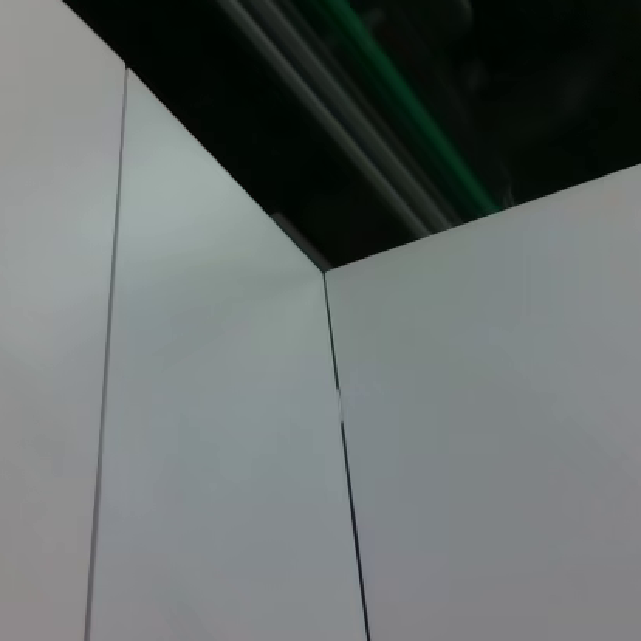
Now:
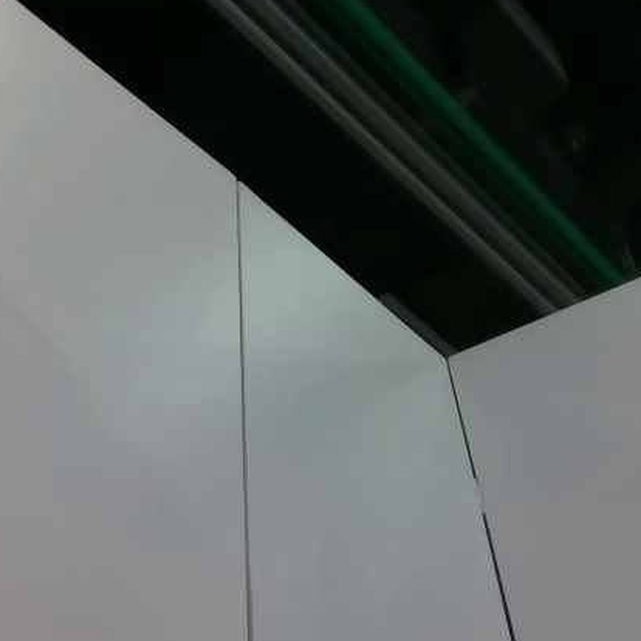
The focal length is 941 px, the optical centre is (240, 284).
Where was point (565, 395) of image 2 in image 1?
[431, 317]
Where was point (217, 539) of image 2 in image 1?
[72, 428]
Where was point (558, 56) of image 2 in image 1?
out of view
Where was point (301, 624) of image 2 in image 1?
[150, 516]
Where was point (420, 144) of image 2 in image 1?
[323, 63]
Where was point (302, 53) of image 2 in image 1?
out of view
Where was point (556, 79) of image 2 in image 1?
[461, 11]
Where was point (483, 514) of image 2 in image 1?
[342, 423]
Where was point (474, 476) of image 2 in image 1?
[337, 386]
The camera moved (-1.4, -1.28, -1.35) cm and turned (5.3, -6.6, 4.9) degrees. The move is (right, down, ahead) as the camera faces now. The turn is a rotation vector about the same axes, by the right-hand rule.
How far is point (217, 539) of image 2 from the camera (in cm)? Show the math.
Match in image 1: (72, 428)
Lens distortion: small
With the camera's turn undone = (72, 428) rotated by (-5.3, 6.6, -4.9) degrees = (197, 525)
Shift in x = 197 - 217 = -20 px
Pixels from centre = 197 - 240 = -43 px
Depth = (focal length * move right - pixels from centre * move ahead) / shift = (941 * (-1.4) - (-43) * (-1.35)) / (-20) = (-1317.4 - 58.05) / (-20) = -1375.45 / (-20) = 68.8 cm
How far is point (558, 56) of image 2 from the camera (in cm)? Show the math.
Match in image 1: out of view, so can't triangulate
Depth by eye: about 306.0 cm
